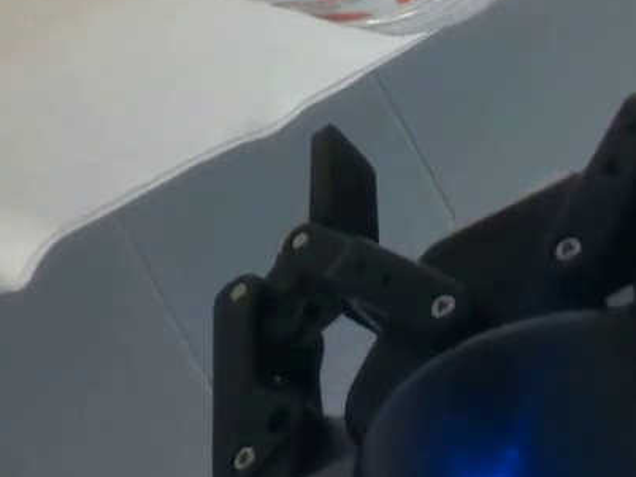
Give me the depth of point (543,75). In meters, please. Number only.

1.14

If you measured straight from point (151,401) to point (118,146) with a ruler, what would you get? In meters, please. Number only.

0.64

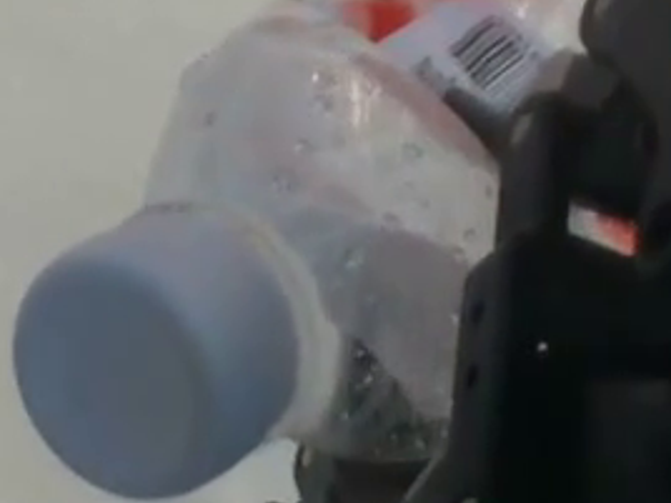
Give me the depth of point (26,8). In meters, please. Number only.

0.44

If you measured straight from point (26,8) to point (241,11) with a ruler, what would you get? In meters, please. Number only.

0.07

